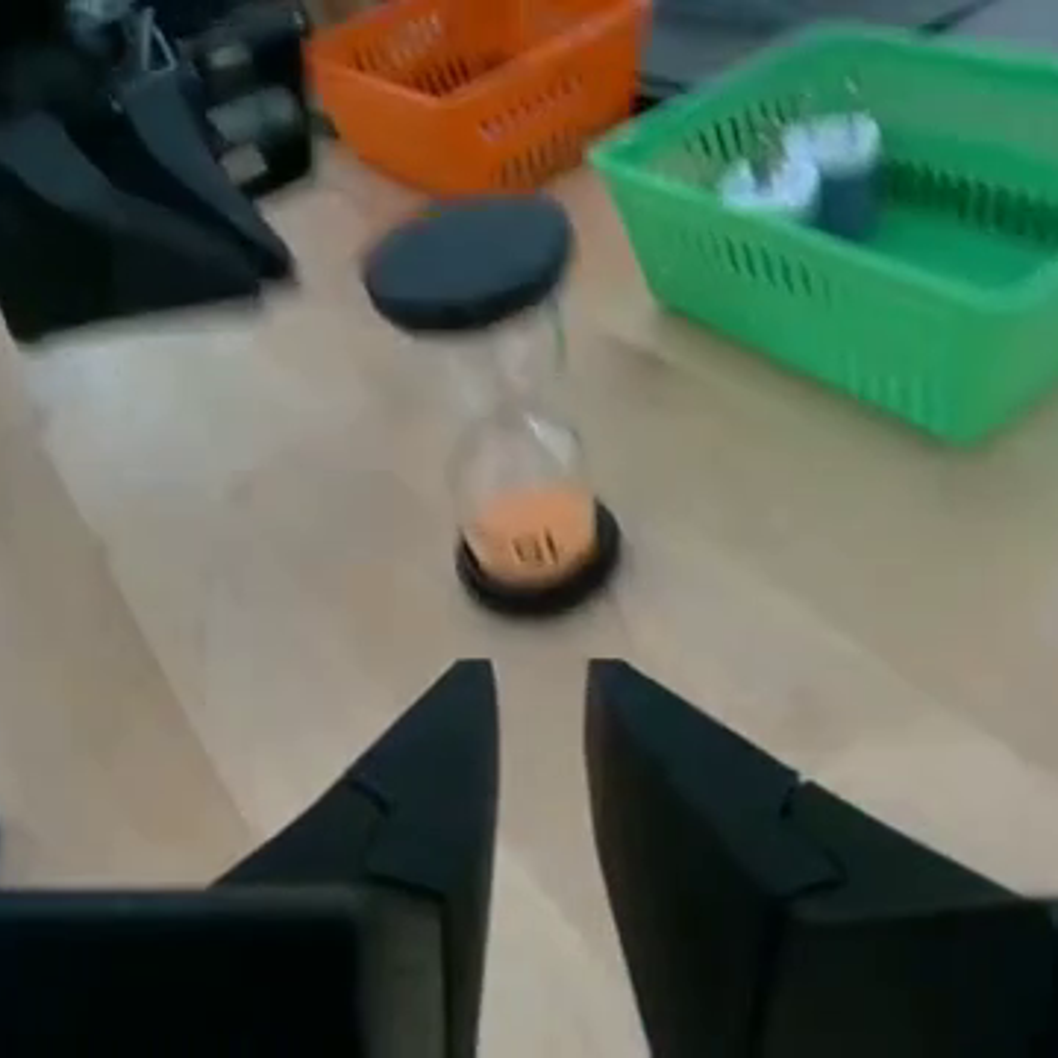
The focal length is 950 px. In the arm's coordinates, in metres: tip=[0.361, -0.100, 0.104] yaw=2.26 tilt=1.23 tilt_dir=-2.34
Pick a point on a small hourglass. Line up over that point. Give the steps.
Small hourglass: pixel (462, 274)
Going straight down, the gripper lands at: (663, 1053)
Error right in the image ≈ -0.008 m
Error up in the image ≈ 0.114 m
Image right, in the arm's axes = (cos(yaw), sin(yaw)) = (cos(2.26), sin(2.26)) = (-0.636, 0.772)
Image up, in the arm's axes = (-sin(yaw), cos(yaw)) = (-0.772, -0.636)
Move = error right × image right + error up × image up = -0.008 × (-0.636, 0.772) + 0.114 × (-0.772, -0.636) = (-0.083, -0.079) m
Goal = tip + move = (0.361, -0.100) + (-0.083, -0.079) = (0.278, -0.179) m
Length of the move = √((-0.083)² + (-0.079)²) = 0.115 m
Lined up already (within 0.02 m)? 0.115 ≥ 0.02, so no
